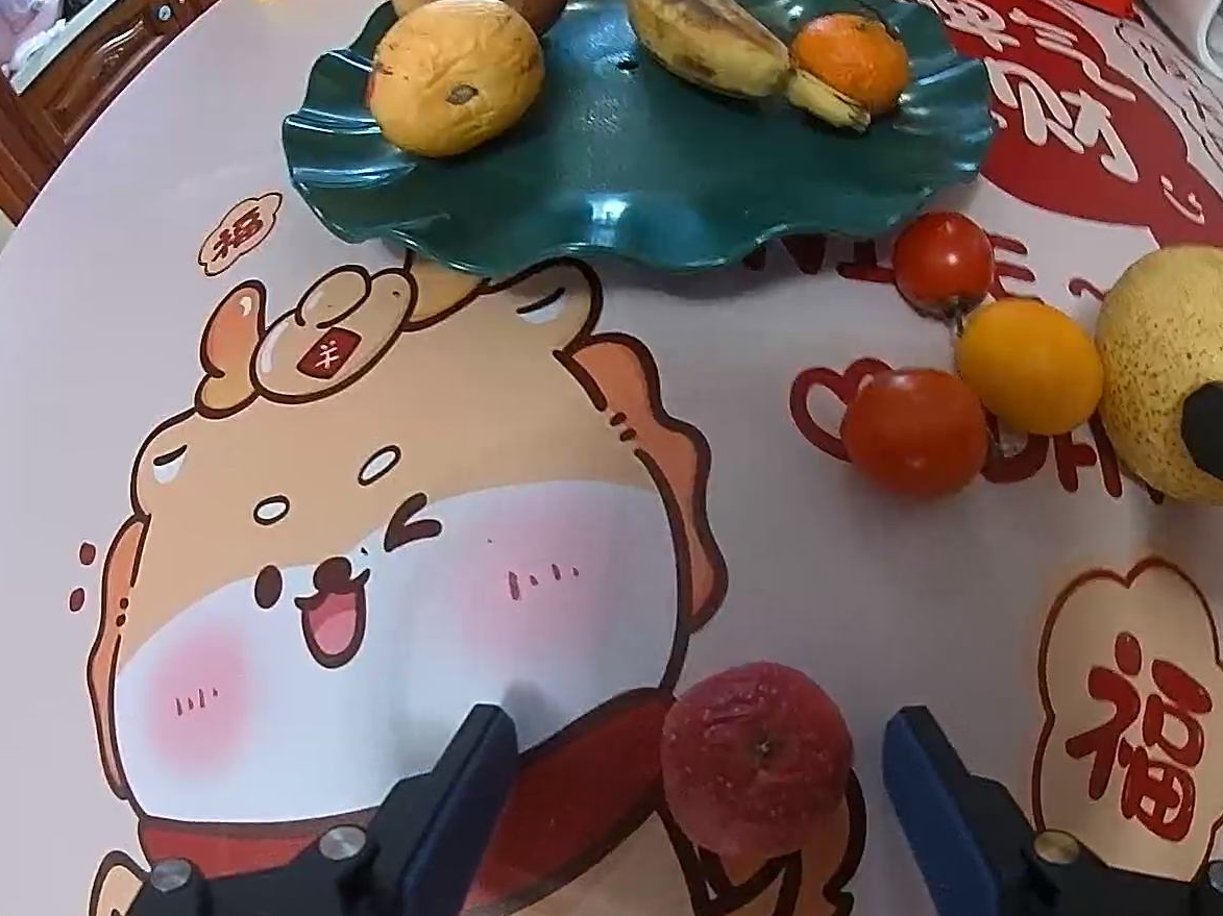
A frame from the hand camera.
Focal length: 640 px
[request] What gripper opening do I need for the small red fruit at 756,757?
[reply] 3.2 cm
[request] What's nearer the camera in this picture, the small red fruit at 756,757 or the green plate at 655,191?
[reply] the small red fruit
